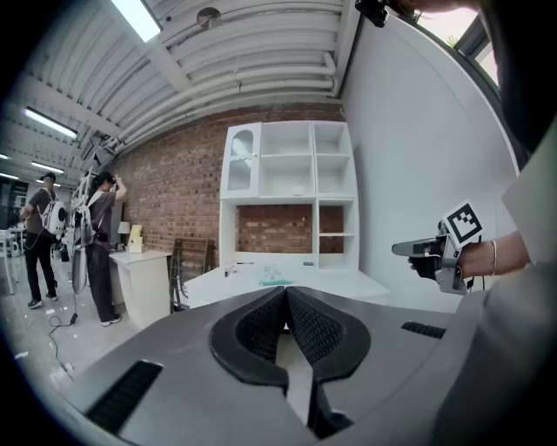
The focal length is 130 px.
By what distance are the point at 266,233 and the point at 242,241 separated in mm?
254

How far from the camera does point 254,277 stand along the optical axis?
75.2cm

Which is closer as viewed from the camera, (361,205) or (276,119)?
(361,205)

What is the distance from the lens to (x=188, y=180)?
132.6cm

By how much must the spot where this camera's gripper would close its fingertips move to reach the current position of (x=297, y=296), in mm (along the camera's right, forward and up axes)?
(3, -21, -1)

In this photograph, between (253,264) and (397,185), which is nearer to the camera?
(397,185)

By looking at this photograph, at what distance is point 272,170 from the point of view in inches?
45.54

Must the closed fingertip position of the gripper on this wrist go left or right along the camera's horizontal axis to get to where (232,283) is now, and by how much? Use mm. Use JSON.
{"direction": "left", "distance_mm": 275}

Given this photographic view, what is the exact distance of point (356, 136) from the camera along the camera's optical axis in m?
1.077

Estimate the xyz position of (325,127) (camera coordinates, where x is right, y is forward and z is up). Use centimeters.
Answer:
(35.6, 94.4, 80.3)

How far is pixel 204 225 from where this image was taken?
128.3 centimetres

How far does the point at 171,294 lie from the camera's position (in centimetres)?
103.0

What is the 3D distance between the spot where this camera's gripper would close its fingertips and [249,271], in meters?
0.840

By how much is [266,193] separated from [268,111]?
1073 millimetres

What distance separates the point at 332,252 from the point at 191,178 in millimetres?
1732

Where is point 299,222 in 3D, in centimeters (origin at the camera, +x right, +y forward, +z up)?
(15.7, 120.7, 0.1)

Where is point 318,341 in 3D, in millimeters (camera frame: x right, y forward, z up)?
(22, 64, -73)

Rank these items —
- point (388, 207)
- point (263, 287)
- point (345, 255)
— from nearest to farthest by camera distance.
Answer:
1. point (263, 287)
2. point (388, 207)
3. point (345, 255)

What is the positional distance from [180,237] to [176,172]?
2.741 ft

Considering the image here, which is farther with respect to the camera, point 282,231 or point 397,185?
point 282,231

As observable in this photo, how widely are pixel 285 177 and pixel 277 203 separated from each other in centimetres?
26.2

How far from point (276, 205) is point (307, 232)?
386mm

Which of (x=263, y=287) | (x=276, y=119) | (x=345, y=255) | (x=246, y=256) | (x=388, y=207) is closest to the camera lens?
(x=263, y=287)

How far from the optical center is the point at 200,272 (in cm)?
126.2

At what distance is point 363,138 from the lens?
969mm

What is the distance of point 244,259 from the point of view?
1127 millimetres

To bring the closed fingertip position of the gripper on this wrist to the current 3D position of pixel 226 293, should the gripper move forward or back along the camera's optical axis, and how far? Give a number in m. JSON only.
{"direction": "forward", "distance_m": 0.428}
